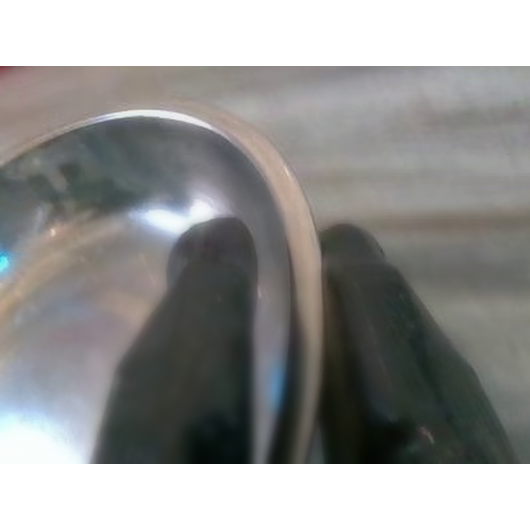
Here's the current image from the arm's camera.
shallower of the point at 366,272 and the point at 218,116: the point at 366,272
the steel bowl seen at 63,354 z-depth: 6.4 in
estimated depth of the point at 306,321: 3.2 in
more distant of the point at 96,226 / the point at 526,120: the point at 526,120
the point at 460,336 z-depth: 5.7 in
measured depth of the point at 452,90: 9.1 in
